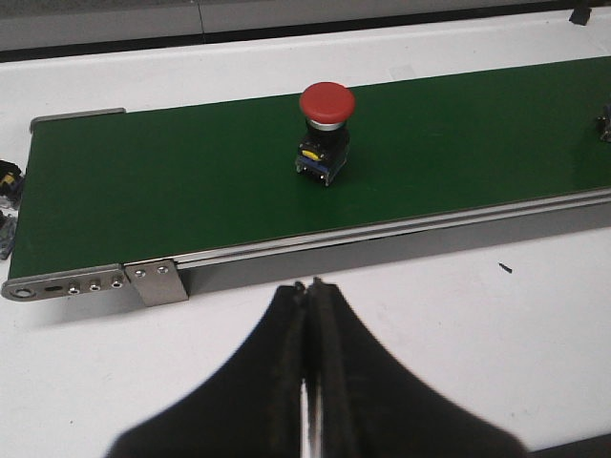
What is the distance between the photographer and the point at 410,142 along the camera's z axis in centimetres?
40.4

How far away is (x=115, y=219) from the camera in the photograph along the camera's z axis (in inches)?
13.81

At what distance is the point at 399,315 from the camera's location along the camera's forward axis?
15.46 inches

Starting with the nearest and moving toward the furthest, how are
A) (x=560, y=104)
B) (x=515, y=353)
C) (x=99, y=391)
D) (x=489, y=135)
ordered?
(x=99, y=391) < (x=515, y=353) < (x=489, y=135) < (x=560, y=104)

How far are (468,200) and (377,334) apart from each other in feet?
0.424

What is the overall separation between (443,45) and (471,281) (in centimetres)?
32.3

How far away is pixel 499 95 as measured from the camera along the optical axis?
1.447ft

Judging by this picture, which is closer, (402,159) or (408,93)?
(402,159)

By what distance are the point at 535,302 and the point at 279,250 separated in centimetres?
22.6

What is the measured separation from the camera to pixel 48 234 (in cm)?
34.2

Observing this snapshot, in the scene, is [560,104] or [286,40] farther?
[286,40]

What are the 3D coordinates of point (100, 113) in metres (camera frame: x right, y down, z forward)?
(-0.178, -0.083, 0.410)

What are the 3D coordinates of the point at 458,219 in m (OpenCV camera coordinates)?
(0.120, 0.008, 0.373)

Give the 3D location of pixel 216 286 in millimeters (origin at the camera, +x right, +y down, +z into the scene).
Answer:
(-77, 66, 401)

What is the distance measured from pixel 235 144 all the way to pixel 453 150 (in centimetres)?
18.5

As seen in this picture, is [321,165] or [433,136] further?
[433,136]

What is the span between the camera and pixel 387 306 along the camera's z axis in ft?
1.302

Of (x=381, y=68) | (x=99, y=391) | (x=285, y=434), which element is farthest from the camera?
(x=381, y=68)

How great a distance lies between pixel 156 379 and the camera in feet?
1.173

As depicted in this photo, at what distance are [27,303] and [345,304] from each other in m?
0.376

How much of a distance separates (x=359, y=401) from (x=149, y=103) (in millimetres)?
506

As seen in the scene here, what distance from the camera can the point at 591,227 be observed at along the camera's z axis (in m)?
0.449

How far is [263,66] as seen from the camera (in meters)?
0.557
